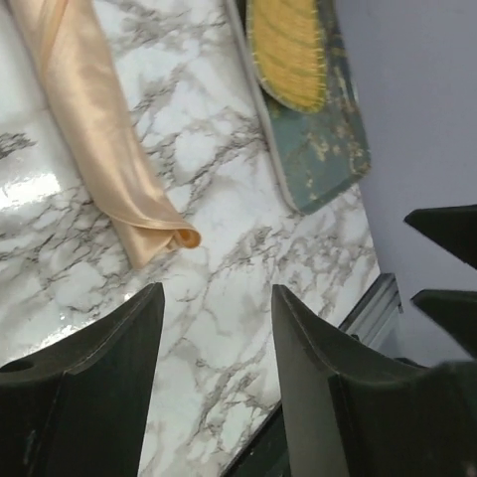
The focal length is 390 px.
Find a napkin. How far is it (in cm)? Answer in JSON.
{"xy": [62, 30], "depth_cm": 28.4}
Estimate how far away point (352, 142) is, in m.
0.722
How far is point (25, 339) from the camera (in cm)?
28.8
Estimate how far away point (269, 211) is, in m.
0.524
